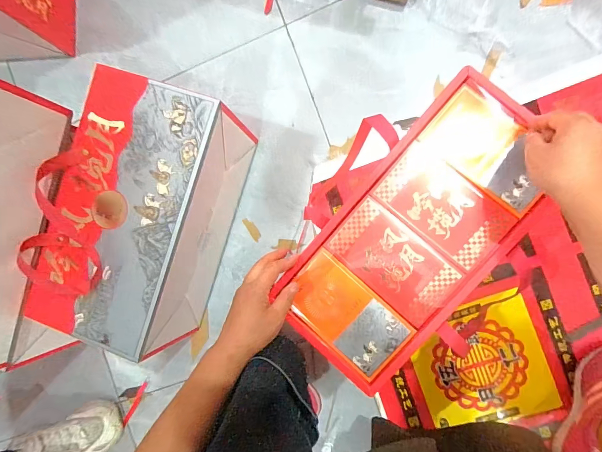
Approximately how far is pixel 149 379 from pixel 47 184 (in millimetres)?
429

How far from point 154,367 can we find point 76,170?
42.0 cm

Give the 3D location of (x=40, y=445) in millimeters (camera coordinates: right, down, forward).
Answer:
(-496, 422, 617)

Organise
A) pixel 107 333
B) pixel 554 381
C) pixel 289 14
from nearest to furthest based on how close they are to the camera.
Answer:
1. pixel 107 333
2. pixel 554 381
3. pixel 289 14

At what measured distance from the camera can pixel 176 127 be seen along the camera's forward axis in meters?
0.486

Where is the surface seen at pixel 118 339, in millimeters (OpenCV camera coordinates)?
(-266, 167, 478)

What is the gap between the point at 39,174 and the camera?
0.479 meters

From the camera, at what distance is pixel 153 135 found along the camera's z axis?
493 millimetres

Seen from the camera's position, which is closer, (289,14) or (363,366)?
(363,366)

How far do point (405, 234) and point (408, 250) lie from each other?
0.072 ft

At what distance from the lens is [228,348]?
0.351 m

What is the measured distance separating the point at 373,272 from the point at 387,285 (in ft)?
0.082

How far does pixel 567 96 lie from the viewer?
0.588m

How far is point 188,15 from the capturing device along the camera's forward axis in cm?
74.1

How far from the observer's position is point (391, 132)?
44.0cm

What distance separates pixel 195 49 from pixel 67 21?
0.286 meters

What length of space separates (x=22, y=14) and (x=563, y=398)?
1208 mm

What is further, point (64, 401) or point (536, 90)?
point (64, 401)

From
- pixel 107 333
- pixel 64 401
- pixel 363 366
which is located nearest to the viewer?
pixel 363 366

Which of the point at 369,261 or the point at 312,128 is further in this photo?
the point at 312,128

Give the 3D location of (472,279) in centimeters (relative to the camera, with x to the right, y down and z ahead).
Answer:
(22.0, 6.9, 40.9)

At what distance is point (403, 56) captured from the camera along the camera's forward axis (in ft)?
2.101

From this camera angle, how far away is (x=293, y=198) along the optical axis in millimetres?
659
